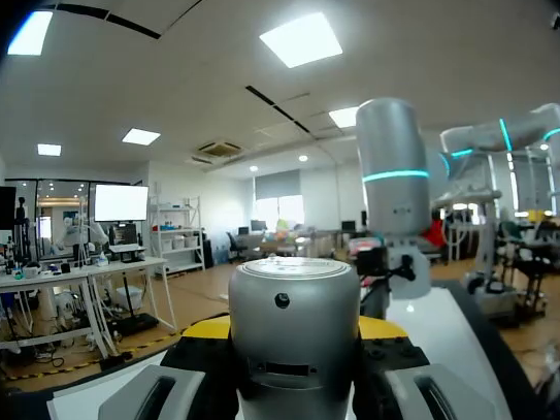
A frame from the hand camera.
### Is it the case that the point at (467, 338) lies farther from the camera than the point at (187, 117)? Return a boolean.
false

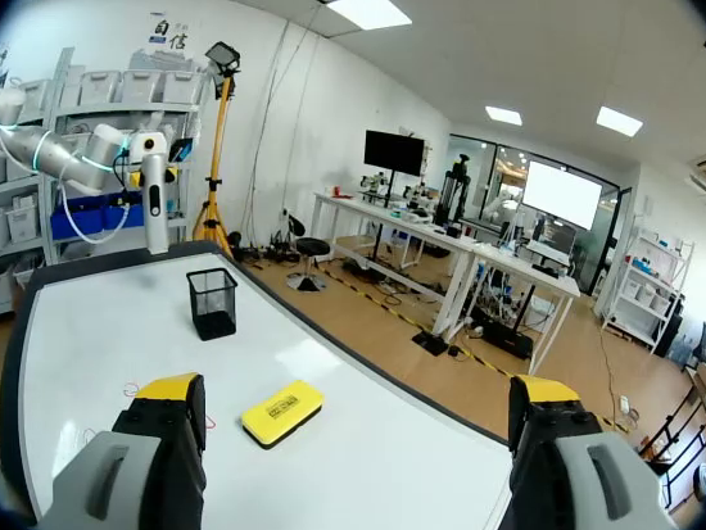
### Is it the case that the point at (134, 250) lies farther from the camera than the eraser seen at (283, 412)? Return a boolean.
true

